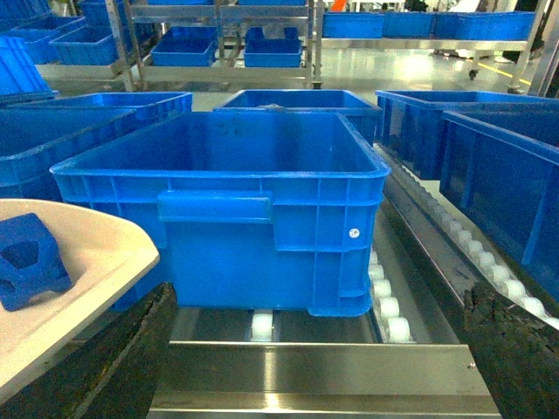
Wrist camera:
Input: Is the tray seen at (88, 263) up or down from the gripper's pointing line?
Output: Go down.
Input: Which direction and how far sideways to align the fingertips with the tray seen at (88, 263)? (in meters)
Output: Probably 0.194 meters to the left.
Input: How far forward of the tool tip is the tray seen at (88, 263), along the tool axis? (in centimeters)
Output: About 17.7 centimeters along the axis.
